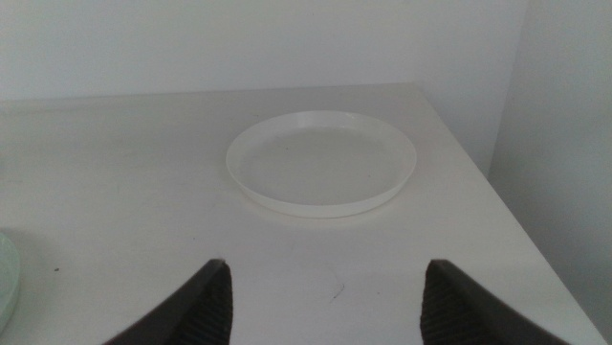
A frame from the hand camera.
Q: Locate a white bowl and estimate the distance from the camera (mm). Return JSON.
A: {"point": [320, 164], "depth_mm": 441}
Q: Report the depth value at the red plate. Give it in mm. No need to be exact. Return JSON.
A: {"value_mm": null}
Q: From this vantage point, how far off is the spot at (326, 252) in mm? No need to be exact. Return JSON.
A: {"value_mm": 334}
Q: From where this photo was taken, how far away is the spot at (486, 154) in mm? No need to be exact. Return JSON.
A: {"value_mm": 699}
